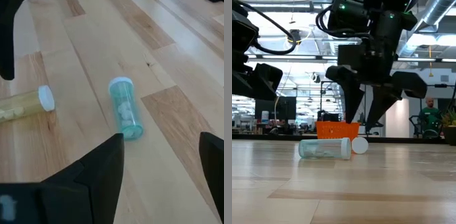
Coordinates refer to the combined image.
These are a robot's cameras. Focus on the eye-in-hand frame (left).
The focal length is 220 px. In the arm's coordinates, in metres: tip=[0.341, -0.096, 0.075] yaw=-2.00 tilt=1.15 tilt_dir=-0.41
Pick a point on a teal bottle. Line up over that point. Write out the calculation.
Teal bottle: at (126, 116)
Going straight down, the gripper lands at: (163, 205)
Offset right in the picture ≈ -0.030 m
Offset up in the picture ≈ 0.075 m
Picture right, in the arm's axes = (cos(yaw), sin(yaw)) = (cos(-2.00), sin(-2.00)) = (-0.416, -0.909)
Picture up, in the arm's axes = (-sin(yaw), cos(yaw)) = (0.909, -0.416)
Move = offset right * picture right + offset up * picture up = -0.030 * (-0.416, -0.909) + 0.075 * (0.909, -0.416) = (0.081, -0.004) m
Goal = tip + move = (0.341, -0.096) + (0.081, -0.004) = (0.422, -0.100) m
Length of the move = sqrt(0.081^2 + (-0.004)^2) = 0.081 m
Lined up already (within 0.02 m)? 0.081 >= 0.02, so no
